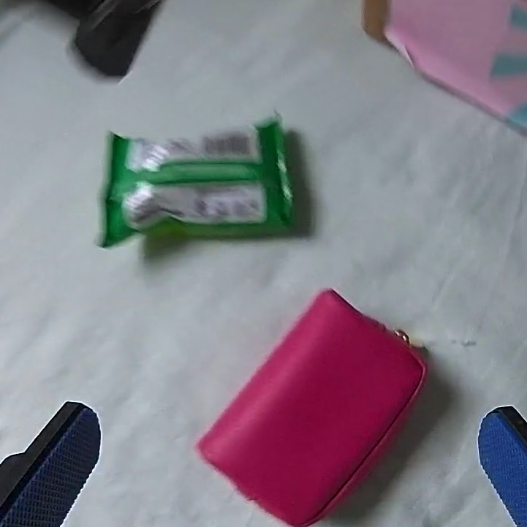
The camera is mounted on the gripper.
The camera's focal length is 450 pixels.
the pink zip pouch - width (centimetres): 7
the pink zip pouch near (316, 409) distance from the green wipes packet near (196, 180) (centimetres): 13
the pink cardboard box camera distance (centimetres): 21
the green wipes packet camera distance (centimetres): 23
